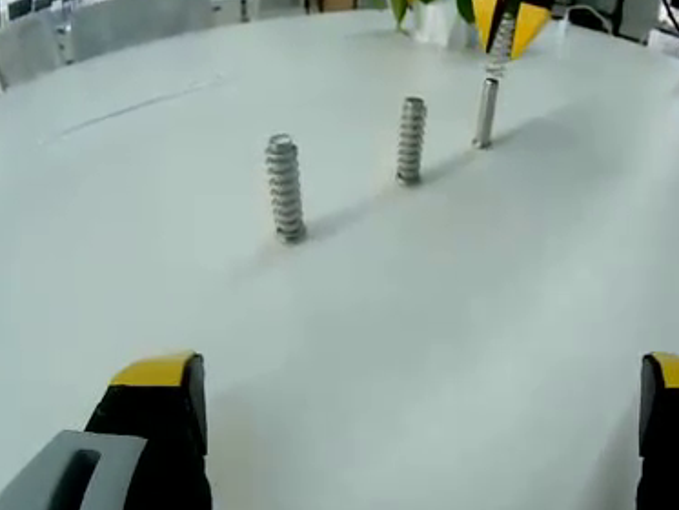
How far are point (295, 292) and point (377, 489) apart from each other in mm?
100

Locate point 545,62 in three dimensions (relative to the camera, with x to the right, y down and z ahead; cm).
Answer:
(37.2, -35.1, 57.1)

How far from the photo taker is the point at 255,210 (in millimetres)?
240

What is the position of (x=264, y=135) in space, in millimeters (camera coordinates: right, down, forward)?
(-68, -102, 325)

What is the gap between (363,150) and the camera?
298 mm

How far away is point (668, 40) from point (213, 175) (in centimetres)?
543.2

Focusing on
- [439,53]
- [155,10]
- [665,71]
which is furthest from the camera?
[155,10]

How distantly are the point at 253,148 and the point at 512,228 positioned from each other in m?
0.21

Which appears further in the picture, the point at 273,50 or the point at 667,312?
the point at 273,50

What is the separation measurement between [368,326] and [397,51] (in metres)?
0.57

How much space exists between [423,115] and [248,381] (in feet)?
0.59

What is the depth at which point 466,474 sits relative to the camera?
11.4 cm

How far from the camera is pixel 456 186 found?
251 millimetres

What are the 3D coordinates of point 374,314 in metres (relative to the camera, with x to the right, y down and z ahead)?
(0.015, 0.027, 0.174)

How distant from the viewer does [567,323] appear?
157 mm

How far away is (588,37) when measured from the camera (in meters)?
0.97

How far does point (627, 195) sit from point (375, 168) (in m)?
0.20

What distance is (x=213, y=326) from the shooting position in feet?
0.56

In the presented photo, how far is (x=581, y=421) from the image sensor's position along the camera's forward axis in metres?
0.12

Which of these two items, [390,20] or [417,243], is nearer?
[417,243]

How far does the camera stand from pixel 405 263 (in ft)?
0.65

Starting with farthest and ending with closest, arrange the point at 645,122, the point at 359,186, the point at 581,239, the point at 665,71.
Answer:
1. the point at 665,71
2. the point at 645,122
3. the point at 359,186
4. the point at 581,239

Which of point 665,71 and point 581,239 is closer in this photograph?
point 581,239
